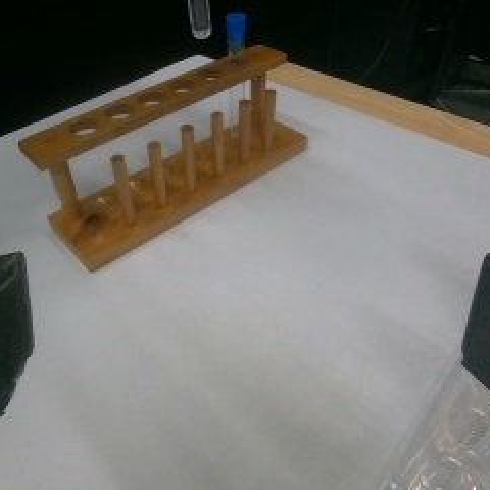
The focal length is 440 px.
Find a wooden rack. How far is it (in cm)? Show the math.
Position in the image: (107, 221)
Endpoints: (62, 203), (275, 114)
Size in the image = sqrt((275 - 62)^2 + (203 - 114)^2) = 231 px
Actual size ≈ 19.5 cm
Distance from the camera = focal length * actual size / size in the image = 440 * 19.5 / 231 = 37.1 cm
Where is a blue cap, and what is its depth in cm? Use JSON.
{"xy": [233, 23], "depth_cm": 35.9}
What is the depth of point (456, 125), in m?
0.48
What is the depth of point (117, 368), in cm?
27.1
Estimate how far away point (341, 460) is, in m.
0.22
